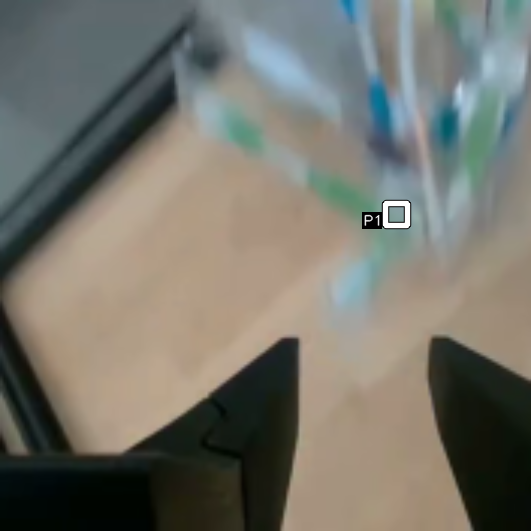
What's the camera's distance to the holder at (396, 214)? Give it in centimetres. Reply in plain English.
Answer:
Estimated at 34.1cm.
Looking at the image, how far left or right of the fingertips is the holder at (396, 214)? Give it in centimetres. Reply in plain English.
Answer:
4.5cm to the right or so.
